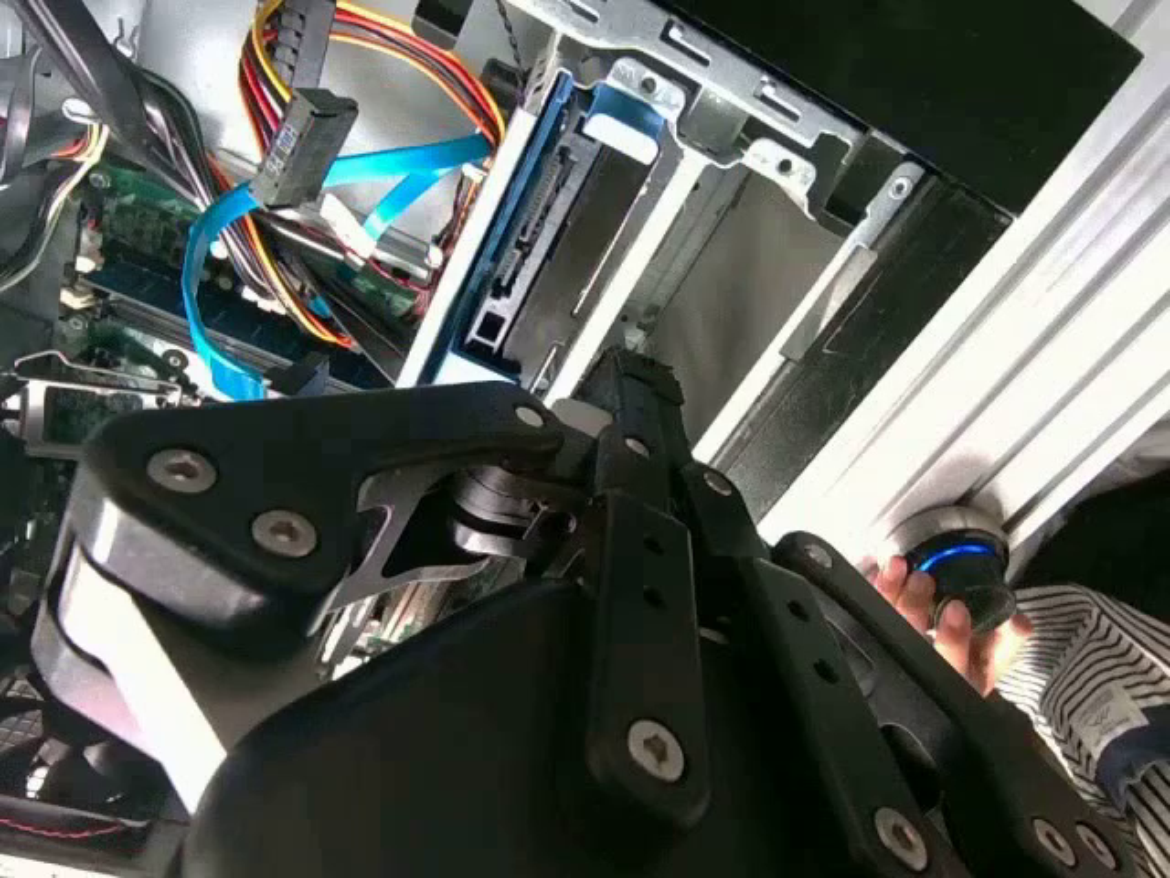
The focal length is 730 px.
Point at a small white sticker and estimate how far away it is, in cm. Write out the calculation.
Pixel: (1110, 712)
Endpoints: (1081, 737), (1133, 700)
Size in the image = sqrt((1133 - 1081)^2 + (737 - 700)^2) = 64 px
Actual size ≈ 6.0 cm
Distance from the camera = focal length * actual size / size in the image = 730 * 6.0 / 64 = 68.4 cm
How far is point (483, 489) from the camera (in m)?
0.108
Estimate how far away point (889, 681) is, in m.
0.103
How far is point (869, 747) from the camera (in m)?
0.076
